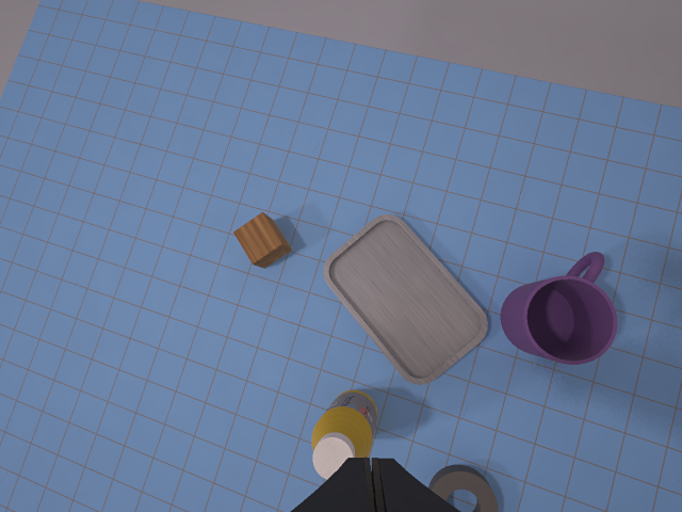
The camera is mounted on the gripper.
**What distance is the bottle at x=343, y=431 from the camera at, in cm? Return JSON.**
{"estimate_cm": 32.6}

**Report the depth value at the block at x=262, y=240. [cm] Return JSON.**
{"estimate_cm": 44.1}

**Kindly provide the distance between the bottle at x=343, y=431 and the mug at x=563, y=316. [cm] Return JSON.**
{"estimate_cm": 25.4}

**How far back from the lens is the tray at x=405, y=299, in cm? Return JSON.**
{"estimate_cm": 44.9}

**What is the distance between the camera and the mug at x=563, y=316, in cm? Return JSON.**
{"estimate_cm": 42.3}

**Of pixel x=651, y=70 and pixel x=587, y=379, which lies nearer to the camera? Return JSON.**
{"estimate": "pixel x=587, y=379"}

